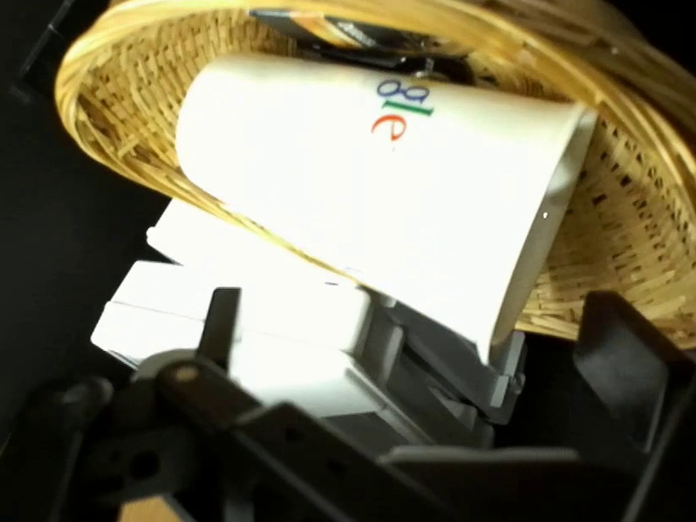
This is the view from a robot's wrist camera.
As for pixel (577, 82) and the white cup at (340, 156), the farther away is the white cup at (340, 156).
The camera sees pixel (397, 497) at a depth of 7.8 centimetres.
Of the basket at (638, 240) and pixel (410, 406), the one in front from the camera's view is the basket at (638, 240).
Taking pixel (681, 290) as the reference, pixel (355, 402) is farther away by 12.3 centimetres.
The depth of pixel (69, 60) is 20.6 centimetres.
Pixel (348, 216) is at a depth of 20.0 centimetres.
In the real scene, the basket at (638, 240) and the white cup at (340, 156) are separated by 10.4 centimetres, point to point.
